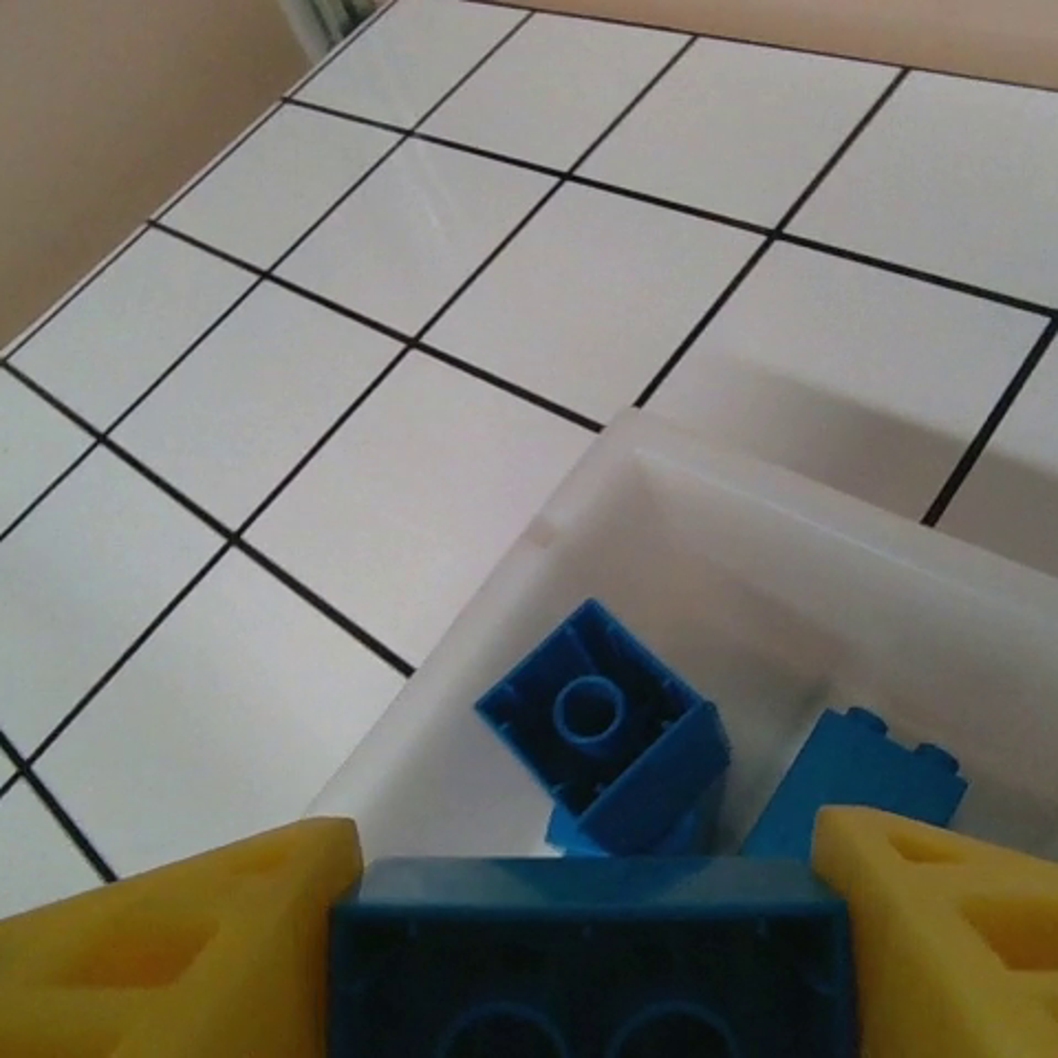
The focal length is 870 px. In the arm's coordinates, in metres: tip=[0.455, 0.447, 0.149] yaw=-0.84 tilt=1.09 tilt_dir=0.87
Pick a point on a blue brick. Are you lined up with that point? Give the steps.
Blue brick: pixel (620, 957)
Spot straight below the gripper: (582, 859)
Offset right in the picture ≈ 0.006 m
Offset up in the picture ≈ -0.012 m
Picture right, in the arm's axes = (cos(yaw), sin(yaw)) = (cos(-0.84), sin(-0.84)) = (0.667, -0.745)
Picture up, in the arm's axes = (-sin(yaw), cos(yaw)) = (0.745, 0.667)
Move = offset right * picture right + offset up * picture up = 0.006 * (0.667, -0.745) + (-0.012) * (0.745, 0.667) = (-0.005, -0.012) m
Goal = tip + move = (0.455, 0.447) + (-0.005, -0.012) = (0.450, 0.435) m
Distance to move = sqrt((-0.005)^2 + (-0.012)^2) = 0.013 m
Lined up (within 0.02 m)? 0.013 < 0.02, so yes
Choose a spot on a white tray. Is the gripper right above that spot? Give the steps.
White tray: pixel (792, 596)
Spot straight below the gripper: (582, 859)
Offset right in the picture ≈ 0.027 m
Offset up in the picture ≈ 0.072 m
Picture right, in the arm's axes = (cos(yaw), sin(yaw)) = (cos(-0.84), sin(-0.84)) = (0.667, -0.745)
Picture up, in the arm's axes = (-sin(yaw), cos(yaw)) = (0.745, 0.667)
Move = offset right * picture right + offset up * picture up = 0.027 * (0.667, -0.745) + 0.072 * (0.745, 0.667) = (0.072, 0.028) m
Goal = tip + move = (0.455, 0.447) + (0.072, 0.028) = (0.527, 0.475) m
Distance to move = sqrt(0.072^2 + 0.028^2) = 0.077 m
Lined up (within 0.02 m)? 0.077 >= 0.02, so no
